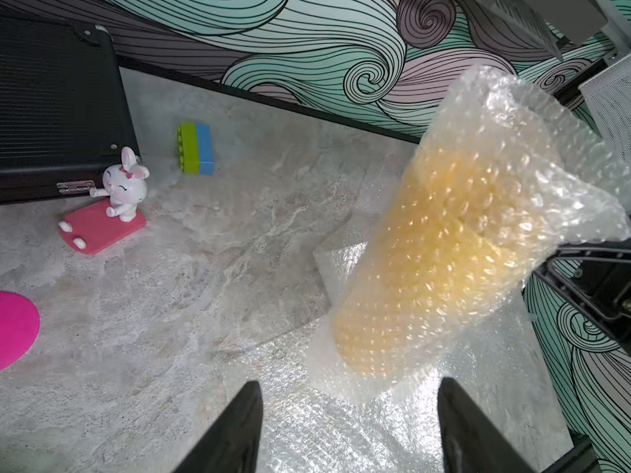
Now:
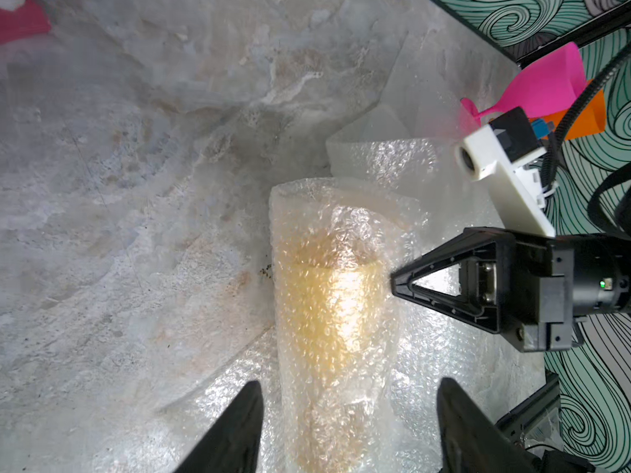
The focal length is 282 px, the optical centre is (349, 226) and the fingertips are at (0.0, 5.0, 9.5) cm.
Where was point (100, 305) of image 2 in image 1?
[165, 390]
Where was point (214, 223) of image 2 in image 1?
[237, 323]
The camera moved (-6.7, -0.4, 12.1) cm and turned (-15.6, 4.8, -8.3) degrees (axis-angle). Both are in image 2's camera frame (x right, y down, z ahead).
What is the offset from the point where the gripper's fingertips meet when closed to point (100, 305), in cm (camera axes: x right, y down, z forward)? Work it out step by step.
Same point in image 1: (165, 390)
Lens distortion: small
Without the rotation = (165, 390) rotated by (15.6, -4.8, 8.3) degrees = (134, 279)
Shift in x = 134 − 100 = 34 px
Pixels from centre = 134 − 349 = -215 px
Depth = (focal length × move right − pixels from centre × move ahead) ÷ shift = (282 × (-6.7) − (-215) × 12.1) ÷ 34 = (-1889.4 − (-2601.5)) ÷ 34 = 712.1 ÷ 34 = 20.9 cm
Right of the camera ≈ -18.5 cm
Down from the camera ≈ 5.5 cm
From the fingertips = (right, down, depth) − fingertips = (-18.5, 5.5, 20.9) − (0.0, 5.0, 9.5) = (-18.5, 0.5, 11.4) cm
Is that point where the fingertips would close? no
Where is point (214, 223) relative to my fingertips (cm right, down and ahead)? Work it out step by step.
Same point in image 1: (237, 323)
Lens distortion: small
Without the rotation = (237, 323) rotated by (15.6, -4.8, 8.3) degrees = (207, 227)
Shift in x = 207 − 214 = -7 px, too small to triangulate
Estimated depth ≈ 25.9 cm
Right of the camera = (x − centre x) × depth ÷ focal length = (214 − 349) × 25.9 ÷ 282 = -12.4 cm
Down from the camera = (y − centre y) × depth ÷ focal length = (223 − 226) × 25.9 ÷ 282 = -0.3 cm
From the fingertips = (right, down, depth) − fingertips = (-12.4, -0.3, 25.9) − (0.0, 5.0, 9.5) = (-12.4, -5.3, 16.4) cm
Is that point where the fingertips would close? no
